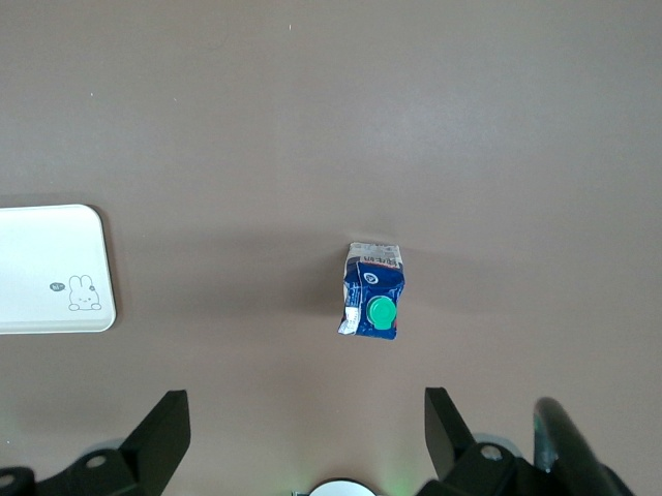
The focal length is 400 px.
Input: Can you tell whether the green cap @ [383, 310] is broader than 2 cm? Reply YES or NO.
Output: YES
